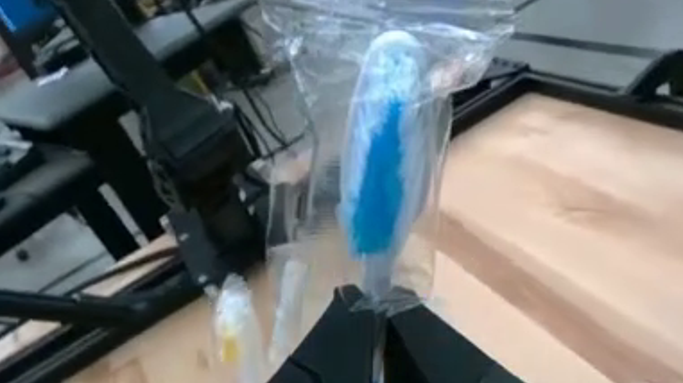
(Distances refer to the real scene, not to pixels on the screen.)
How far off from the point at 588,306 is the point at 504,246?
0.09 meters

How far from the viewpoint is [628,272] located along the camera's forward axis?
1.322 feet

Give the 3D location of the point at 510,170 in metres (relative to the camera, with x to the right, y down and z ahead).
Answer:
(0.160, -0.019, 0.559)

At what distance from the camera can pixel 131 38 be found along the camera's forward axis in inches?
20.69

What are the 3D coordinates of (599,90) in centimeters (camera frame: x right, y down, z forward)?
(25.4, -9.9, 58.3)

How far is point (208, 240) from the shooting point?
60.6 cm

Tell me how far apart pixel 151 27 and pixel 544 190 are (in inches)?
39.16

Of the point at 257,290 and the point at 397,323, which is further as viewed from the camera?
the point at 257,290

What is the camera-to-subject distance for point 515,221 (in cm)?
49.7

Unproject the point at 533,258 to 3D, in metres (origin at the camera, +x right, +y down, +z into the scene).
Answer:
(0.147, 0.052, 0.450)

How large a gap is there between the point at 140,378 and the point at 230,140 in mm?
235

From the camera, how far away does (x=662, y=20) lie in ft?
8.50

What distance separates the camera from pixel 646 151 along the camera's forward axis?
50.5cm

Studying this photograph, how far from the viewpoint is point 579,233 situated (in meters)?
0.45

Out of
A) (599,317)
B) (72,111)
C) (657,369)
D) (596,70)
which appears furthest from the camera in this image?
(596,70)

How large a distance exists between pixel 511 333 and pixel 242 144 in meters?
0.30

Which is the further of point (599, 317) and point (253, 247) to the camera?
point (253, 247)

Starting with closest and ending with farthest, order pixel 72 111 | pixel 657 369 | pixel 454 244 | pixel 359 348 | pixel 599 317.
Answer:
1. pixel 359 348
2. pixel 657 369
3. pixel 599 317
4. pixel 454 244
5. pixel 72 111

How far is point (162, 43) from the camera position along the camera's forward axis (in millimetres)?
1050

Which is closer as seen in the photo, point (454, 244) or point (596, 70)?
point (454, 244)

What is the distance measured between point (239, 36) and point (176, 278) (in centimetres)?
64.3

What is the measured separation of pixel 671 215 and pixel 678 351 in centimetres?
12.6

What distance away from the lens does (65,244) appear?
2.84 metres
